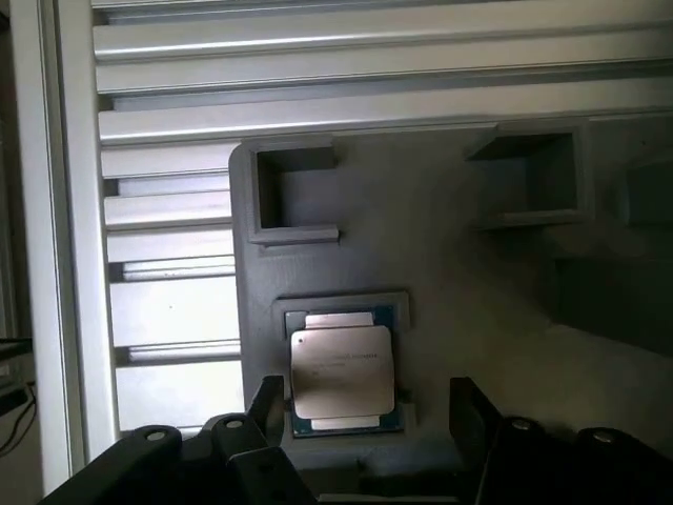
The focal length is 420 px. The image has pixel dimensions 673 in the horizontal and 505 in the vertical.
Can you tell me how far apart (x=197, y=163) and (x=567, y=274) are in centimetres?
17.2

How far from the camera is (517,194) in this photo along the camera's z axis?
0.185 metres

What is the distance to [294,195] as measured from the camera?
18.6 centimetres

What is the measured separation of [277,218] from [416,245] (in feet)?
0.207

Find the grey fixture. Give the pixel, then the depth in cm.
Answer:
(451, 263), 18.5 cm

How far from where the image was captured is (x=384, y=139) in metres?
0.186

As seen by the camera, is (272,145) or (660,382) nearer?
(272,145)

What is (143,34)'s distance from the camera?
0.190 m

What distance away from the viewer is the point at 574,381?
0.187 meters

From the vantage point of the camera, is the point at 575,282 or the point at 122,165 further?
the point at 122,165

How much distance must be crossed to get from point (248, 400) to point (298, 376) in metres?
0.032

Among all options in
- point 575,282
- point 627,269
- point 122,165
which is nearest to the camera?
point 627,269

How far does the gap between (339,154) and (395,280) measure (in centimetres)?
6.2

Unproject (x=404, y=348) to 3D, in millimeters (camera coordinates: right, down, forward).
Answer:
(31, 41, 186)

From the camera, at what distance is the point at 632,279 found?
0.135 metres

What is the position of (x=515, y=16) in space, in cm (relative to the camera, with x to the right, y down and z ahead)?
(8.4, -11.3, 19.1)

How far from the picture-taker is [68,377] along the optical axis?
0.627 feet

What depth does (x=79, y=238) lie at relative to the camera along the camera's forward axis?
0.192 m
